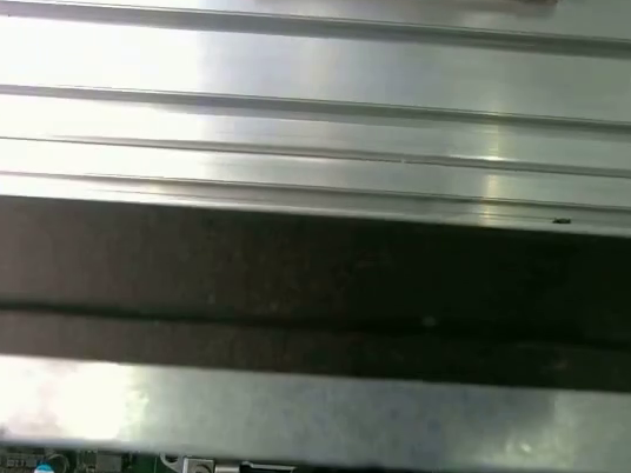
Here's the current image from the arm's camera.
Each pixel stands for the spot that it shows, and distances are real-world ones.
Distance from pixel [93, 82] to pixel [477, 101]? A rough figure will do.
Around 18 cm.
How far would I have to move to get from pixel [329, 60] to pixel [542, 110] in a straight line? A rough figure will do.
Best guess: 10 cm.
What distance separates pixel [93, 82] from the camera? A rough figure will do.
The depth is 22 cm.
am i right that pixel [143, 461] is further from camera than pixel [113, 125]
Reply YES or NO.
NO
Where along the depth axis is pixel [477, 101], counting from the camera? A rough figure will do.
The depth is 22 cm.
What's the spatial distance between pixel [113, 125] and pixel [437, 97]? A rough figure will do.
It's about 15 cm.
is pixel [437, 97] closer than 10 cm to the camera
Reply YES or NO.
NO
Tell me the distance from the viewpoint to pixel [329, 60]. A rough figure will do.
I'd say 22 cm.
